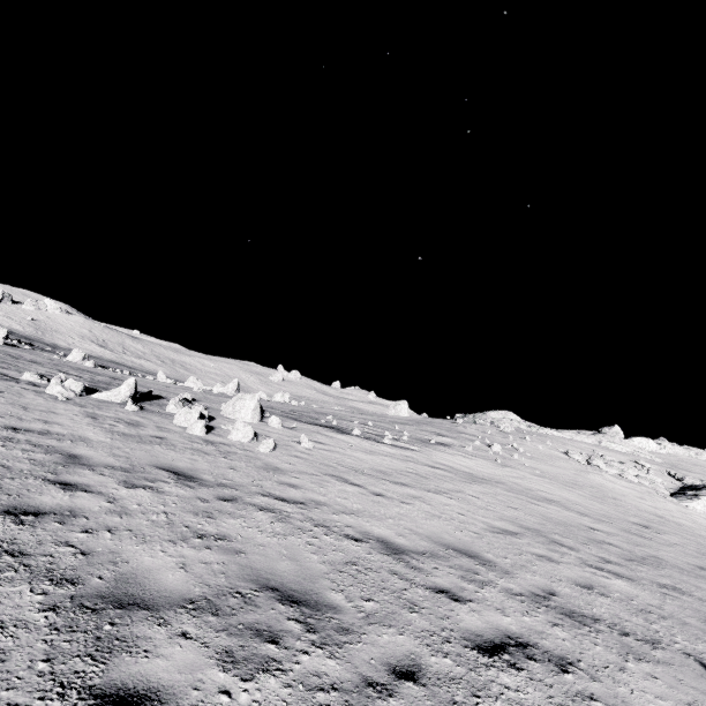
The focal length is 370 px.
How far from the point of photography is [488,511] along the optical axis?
10689 mm

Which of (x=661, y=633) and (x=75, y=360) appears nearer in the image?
(x=661, y=633)

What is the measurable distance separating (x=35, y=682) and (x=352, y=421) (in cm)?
2083

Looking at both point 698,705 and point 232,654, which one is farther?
point 698,705

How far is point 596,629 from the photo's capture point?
5475 millimetres

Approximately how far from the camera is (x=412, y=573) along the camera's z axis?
5.66 m

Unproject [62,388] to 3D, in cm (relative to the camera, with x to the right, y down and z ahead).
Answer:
(-925, 115, 1178)

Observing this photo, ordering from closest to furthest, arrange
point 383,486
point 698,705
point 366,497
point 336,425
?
point 698,705 → point 366,497 → point 383,486 → point 336,425

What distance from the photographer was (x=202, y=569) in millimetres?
4343

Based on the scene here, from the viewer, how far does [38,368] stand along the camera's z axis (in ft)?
55.9

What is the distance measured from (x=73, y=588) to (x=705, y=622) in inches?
404

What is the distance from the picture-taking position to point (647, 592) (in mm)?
7715

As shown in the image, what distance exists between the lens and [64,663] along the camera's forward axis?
2720mm

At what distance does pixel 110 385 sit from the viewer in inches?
643

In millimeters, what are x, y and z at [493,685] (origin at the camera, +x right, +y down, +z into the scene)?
(1394, 3316, 3694)

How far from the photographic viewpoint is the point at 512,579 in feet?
21.2

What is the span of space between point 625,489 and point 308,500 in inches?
984

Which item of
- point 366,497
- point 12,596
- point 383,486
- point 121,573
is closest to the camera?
point 12,596

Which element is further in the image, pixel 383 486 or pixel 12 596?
pixel 383 486

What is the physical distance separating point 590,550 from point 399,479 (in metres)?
5.26

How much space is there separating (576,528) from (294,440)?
9.68 metres

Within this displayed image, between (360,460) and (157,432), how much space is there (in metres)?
6.46

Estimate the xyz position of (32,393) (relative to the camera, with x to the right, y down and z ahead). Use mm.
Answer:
(-9557, 1246, 11035)
